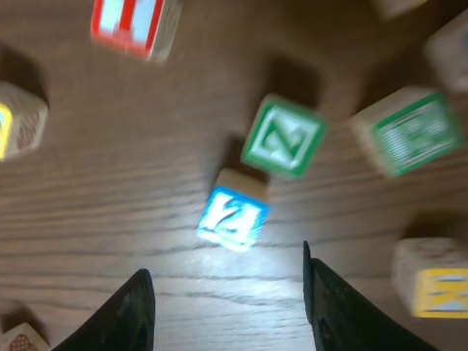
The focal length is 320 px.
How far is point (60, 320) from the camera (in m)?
0.236
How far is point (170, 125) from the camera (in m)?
0.180
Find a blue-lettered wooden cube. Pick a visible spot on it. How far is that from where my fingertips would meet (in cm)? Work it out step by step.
Where the fingertips would meet: at (219, 290), depth ≈ 9.5 cm
Blue-lettered wooden cube: at (233, 220), depth ≈ 16.0 cm
Ahead = object depth − fingertip depth = 16.0 − 9.5 = 6.5 cm
Right of the fingertips ≈ 0.7 cm
Down from the fingertips ≈ -1.1 cm
Total distance = √(ahead² + right² + down²) = √(6.5² + 0.7² + (-1.1)²) = 6.6 cm
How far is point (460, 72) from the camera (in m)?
0.144
